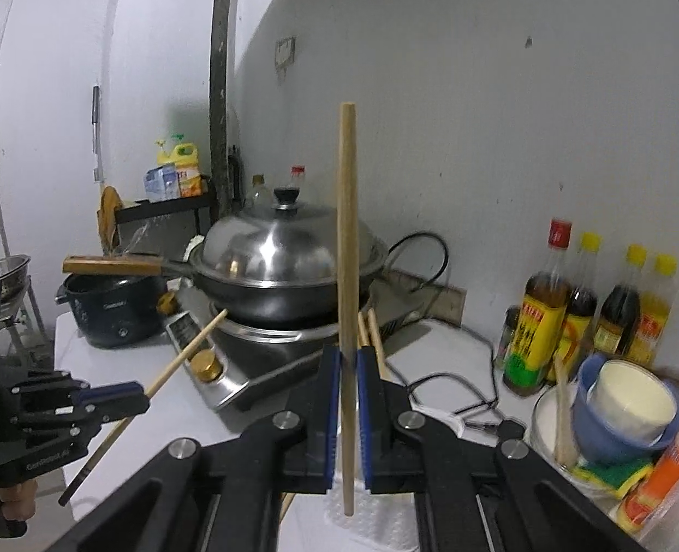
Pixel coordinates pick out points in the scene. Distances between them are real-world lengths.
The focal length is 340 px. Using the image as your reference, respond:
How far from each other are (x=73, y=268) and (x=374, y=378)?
53.0 centimetres

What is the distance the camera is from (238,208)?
1152mm

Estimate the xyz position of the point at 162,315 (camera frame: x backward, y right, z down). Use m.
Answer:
(-0.549, -0.322, 0.074)

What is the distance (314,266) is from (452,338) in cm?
31.6

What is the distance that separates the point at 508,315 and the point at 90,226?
1657 mm

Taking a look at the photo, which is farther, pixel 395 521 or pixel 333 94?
pixel 333 94

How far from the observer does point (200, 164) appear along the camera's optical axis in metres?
1.120

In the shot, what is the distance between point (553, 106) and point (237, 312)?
0.575m

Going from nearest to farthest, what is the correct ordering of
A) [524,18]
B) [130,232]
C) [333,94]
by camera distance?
1. [524,18]
2. [333,94]
3. [130,232]

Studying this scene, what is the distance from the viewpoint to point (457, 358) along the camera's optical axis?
21.24 inches

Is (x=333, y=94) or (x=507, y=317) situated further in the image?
(x=333, y=94)

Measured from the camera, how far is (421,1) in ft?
1.584

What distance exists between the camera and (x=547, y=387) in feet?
1.449

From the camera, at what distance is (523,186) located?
0.477m

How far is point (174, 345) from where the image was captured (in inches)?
18.47

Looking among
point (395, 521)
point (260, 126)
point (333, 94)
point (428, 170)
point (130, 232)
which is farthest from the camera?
point (260, 126)

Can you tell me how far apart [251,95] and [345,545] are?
3.908 ft

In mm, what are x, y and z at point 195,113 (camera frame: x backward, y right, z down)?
(-1092, -559, -619)

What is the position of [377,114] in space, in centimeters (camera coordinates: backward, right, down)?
(-65.4, 8.1, -34.5)

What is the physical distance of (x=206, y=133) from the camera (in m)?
1.137

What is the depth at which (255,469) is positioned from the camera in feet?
0.196

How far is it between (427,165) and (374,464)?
24.23 inches

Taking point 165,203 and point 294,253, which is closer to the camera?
point 294,253
